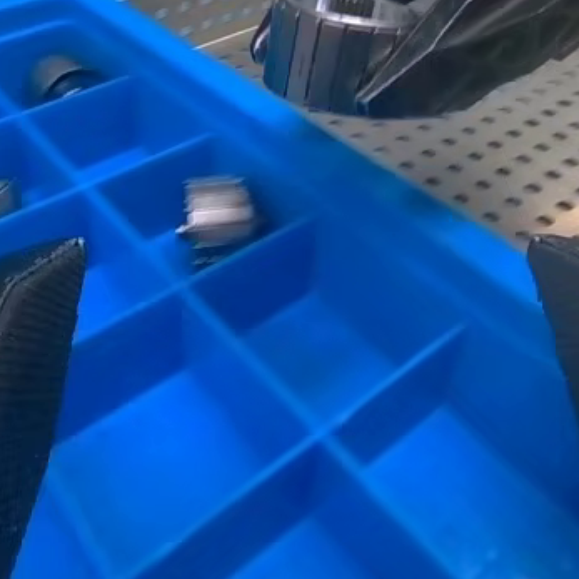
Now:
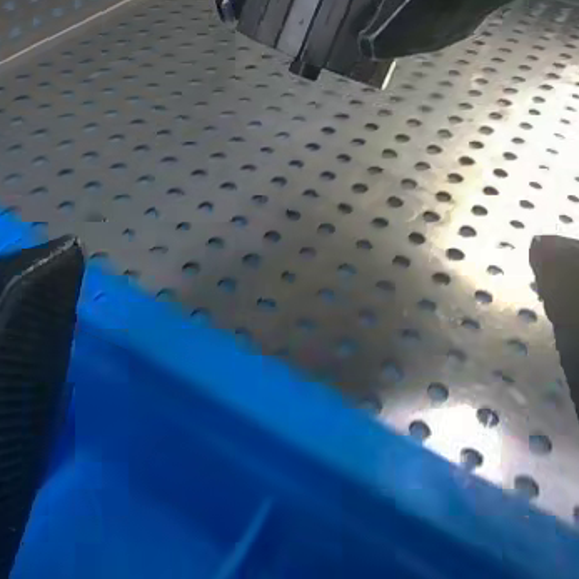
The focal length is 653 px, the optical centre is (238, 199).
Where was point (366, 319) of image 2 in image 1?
hidden
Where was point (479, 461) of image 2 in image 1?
out of view
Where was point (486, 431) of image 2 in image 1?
out of view
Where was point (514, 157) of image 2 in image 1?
out of view
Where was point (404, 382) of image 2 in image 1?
out of view
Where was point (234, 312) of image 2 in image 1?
hidden
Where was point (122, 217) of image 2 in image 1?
hidden
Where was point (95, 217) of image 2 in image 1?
hidden
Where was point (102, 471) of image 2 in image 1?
[327, 305]
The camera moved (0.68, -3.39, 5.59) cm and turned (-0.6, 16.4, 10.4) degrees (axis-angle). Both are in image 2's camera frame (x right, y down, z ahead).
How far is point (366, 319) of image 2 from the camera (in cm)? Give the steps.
In image 1: hidden, so can't triangulate
Depth by eye ≈ 21.3 cm
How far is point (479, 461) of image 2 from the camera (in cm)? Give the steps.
In image 1: out of view, so can't triangulate
Depth by eye ≈ 17.7 cm
